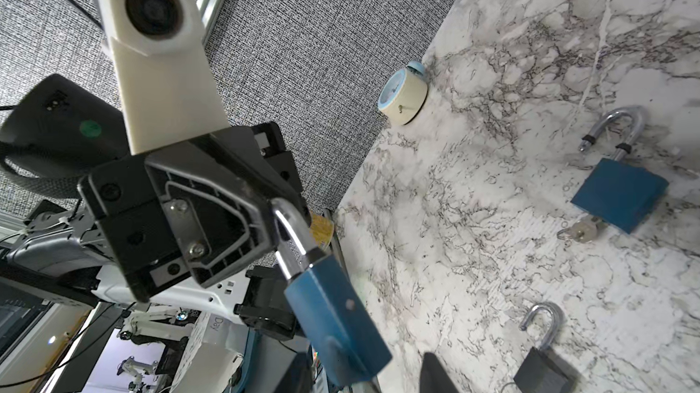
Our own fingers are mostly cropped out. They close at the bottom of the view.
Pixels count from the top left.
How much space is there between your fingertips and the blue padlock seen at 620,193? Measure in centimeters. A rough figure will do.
22

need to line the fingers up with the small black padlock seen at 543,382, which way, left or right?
right

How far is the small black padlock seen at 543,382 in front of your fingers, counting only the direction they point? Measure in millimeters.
72

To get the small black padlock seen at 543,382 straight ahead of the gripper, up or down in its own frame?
down

